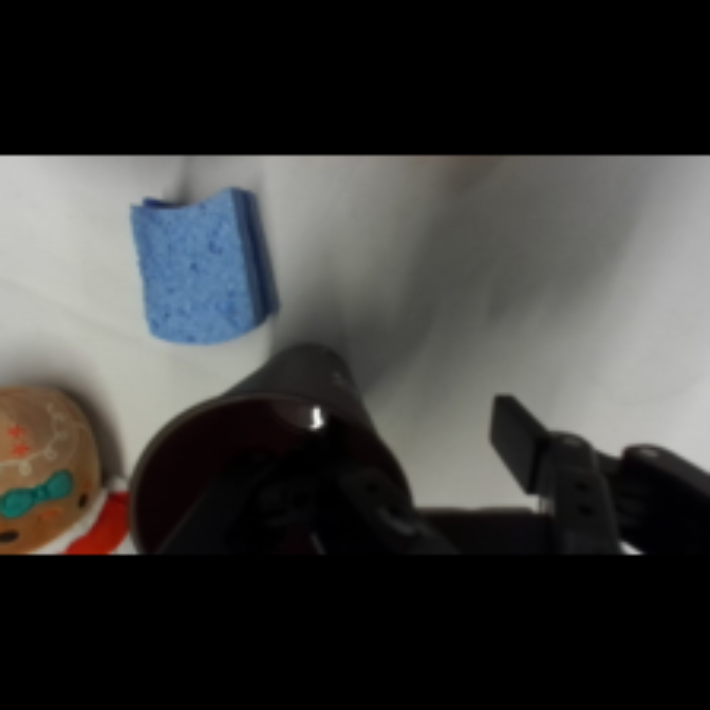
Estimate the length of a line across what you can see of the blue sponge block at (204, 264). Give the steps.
Actual span ≈ 6.9 cm
Endpoints: (194, 202), (217, 343)
Span in the image = sqrt((217 - 194)^2 + (343 - 202)^2) = 143 px
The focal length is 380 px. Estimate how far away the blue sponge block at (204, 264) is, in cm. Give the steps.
Distance = focal length * actual span / span in the image = 380 * 6.9 / 143 = 18.3 cm
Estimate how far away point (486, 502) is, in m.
0.271
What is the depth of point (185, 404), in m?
0.261
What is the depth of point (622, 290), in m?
0.221
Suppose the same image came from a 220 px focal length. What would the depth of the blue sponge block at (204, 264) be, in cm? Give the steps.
Distance = focal length * actual span / span in the image = 220 * 6.9 / 143 = 10.6 cm
